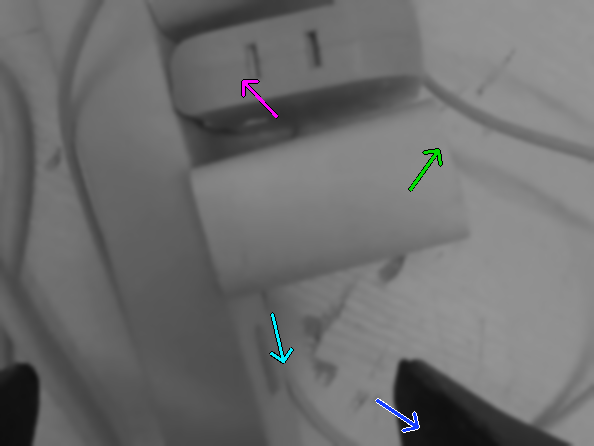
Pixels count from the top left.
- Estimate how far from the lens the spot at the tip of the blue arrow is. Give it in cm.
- 13.2 centimeters.
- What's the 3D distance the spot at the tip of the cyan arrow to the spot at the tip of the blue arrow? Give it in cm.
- 8.1 centimeters
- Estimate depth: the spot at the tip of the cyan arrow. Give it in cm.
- Somewhere near 20.8 centimeters.
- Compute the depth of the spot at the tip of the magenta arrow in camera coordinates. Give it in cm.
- The camera is 14.4 centimeters from the spot at the tip of the magenta arrow.
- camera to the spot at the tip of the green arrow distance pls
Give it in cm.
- Somewhere near 14.3 centimeters.
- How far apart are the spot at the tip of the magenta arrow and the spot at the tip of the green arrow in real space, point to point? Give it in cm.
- My estimate is 4.3 centimeters.
